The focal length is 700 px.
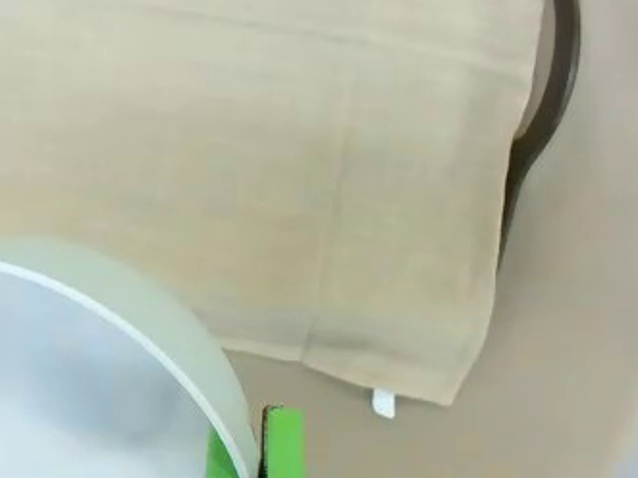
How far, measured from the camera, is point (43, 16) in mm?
340

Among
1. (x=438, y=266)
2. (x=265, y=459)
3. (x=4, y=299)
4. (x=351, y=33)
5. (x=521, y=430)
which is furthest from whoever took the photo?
(x=521, y=430)

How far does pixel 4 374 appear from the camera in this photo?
0.162 m

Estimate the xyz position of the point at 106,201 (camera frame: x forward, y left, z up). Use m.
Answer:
(0.368, 0.114, 0.021)

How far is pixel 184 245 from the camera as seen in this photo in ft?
1.217

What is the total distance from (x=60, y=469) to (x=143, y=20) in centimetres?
24.3

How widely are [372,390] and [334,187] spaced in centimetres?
12.2

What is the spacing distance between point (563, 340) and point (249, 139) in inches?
8.21

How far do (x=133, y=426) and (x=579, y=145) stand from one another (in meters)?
0.280

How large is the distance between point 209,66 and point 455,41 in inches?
4.89

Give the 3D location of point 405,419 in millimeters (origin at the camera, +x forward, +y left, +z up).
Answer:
(403, -52, -105)

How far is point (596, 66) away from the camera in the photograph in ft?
1.117

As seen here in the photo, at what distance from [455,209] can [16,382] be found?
0.821 ft

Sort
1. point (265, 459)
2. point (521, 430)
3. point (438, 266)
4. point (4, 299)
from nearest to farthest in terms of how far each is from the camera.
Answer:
point (265, 459)
point (4, 299)
point (438, 266)
point (521, 430)

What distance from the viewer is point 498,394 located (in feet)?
1.297

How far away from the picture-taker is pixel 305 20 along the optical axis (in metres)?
0.334

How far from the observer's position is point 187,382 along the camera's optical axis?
11.9 cm

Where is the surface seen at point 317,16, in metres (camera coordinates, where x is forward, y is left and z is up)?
(0.333, -0.001, 0.109)

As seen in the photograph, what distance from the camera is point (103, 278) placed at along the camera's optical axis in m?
0.131

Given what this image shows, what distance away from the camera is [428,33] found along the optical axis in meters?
0.335

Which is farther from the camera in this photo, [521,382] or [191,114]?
[521,382]

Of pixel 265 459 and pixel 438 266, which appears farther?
pixel 438 266
